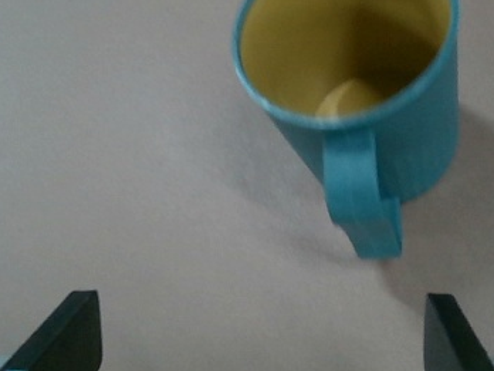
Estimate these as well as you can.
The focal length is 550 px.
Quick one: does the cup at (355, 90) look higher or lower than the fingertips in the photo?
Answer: higher
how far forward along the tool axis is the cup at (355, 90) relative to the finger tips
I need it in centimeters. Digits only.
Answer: 12.9
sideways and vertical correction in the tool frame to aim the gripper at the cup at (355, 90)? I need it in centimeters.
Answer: 4.1 right, 6.5 up
